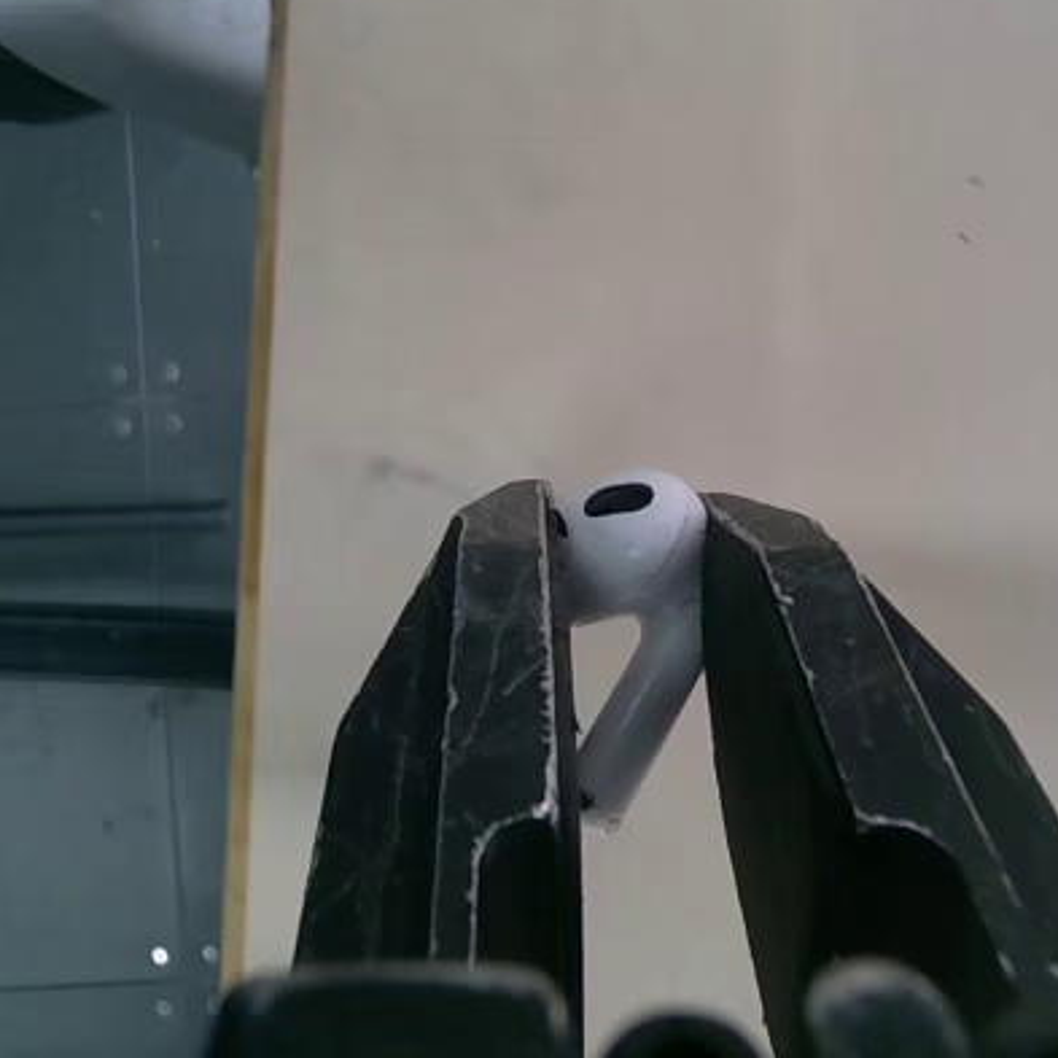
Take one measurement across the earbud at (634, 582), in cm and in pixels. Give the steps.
Real size ≈ 2.8 cm
Edges: (629, 475), (645, 779)
Apparent size = sqrt((645 - 629)^2 + (779 - 475)^2) = 304 px
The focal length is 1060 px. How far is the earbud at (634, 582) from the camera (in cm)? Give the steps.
Depth = focal length * real size / apparent size = 1060 * 2.8 / 304 = 9.8 cm
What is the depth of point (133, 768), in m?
0.755
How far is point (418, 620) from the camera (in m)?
0.076
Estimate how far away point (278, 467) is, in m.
0.103
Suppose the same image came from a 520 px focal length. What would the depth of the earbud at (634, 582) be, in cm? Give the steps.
Depth = focal length * real size / apparent size = 520 * 2.8 / 304 = 4.8 cm
